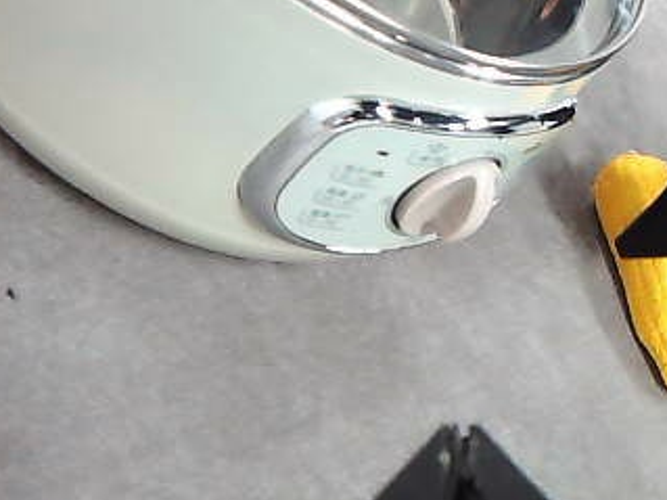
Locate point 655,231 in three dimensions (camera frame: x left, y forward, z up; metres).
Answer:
(-0.157, 0.450, 0.009)

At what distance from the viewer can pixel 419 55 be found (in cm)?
26.0

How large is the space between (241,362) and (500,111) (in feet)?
0.44

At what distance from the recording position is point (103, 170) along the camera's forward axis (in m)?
0.31

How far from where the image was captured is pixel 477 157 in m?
0.31

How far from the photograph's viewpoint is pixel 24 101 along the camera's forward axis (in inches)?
12.15

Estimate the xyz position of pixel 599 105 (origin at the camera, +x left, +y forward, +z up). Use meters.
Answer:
(-0.160, 0.560, 0.088)

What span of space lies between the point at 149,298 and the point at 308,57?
0.411 feet

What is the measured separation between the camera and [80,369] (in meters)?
0.32

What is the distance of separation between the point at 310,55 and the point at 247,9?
0.065ft

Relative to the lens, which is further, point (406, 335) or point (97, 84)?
point (406, 335)

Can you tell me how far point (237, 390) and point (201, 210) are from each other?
0.227 ft

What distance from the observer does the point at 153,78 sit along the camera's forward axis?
281 mm

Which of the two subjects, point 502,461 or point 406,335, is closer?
point 502,461

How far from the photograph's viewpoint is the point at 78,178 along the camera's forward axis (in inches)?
12.73

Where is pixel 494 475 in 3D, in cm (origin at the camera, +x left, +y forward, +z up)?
(-1.9, 11.0, -2.7)

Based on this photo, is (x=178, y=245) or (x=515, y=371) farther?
(x=515, y=371)

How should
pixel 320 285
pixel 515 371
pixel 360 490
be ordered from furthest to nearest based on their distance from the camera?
pixel 515 371 > pixel 320 285 > pixel 360 490

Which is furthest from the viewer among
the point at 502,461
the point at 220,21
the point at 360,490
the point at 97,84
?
the point at 360,490

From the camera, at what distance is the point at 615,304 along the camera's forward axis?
0.48 meters

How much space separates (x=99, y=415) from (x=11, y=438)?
0.03 m

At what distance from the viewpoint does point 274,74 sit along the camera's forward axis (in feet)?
0.88

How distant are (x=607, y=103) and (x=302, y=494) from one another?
340 millimetres
